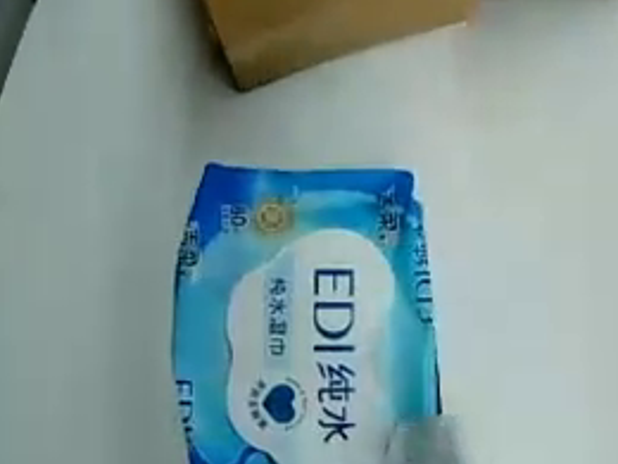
> How much more distant from the viewpoint is the surface at (60, 72) than the surface at (410, 386), in m?
The surface at (60, 72) sits 0.139 m further back.
> How much more distant from the viewpoint is the surface at (46, 246) than the surface at (276, 408), in m?
The surface at (46, 246) sits 0.091 m further back.
> How much more distant from the viewpoint is the surface at (524, 177) than the surface at (507, 403), in m?
The surface at (524, 177) sits 0.036 m further back.
> What is the distance between the surface at (410, 386) and the surface at (46, 246), measured point to point, in m?
About 0.240 m apart.
